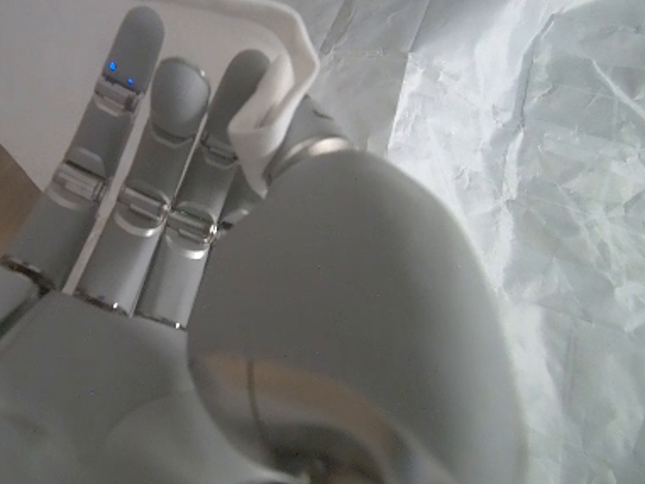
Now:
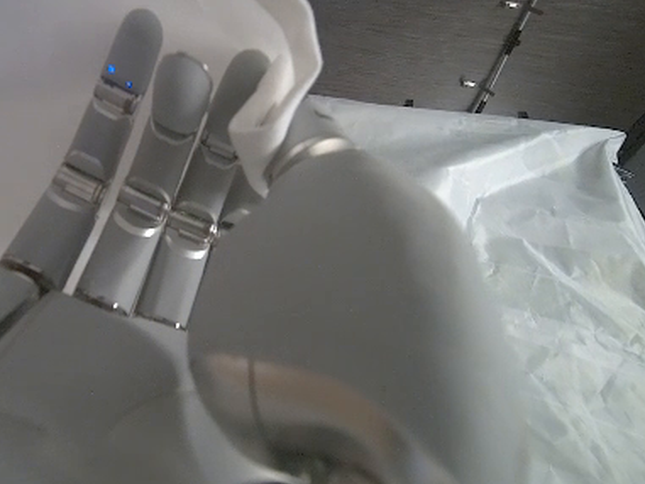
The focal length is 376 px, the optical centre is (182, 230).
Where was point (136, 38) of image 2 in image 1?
moved
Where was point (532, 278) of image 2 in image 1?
[590, 98]
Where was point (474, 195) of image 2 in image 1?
[551, 10]
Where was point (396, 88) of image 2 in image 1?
out of view
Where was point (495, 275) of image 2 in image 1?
[549, 94]
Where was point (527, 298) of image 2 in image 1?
[577, 117]
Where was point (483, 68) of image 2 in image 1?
out of view
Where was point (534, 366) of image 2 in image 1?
[564, 179]
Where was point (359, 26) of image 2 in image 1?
out of view
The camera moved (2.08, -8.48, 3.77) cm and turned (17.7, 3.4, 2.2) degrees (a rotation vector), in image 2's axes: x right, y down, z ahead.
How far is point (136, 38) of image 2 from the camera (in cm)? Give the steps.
In image 1: it moved, so can't triangulate
Depth ≈ 11.2 cm
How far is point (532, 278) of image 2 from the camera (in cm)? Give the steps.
In image 1: (590, 98)
Lens distortion: small, but non-square pixels can throw off triangulation
Depth ≈ 56.0 cm
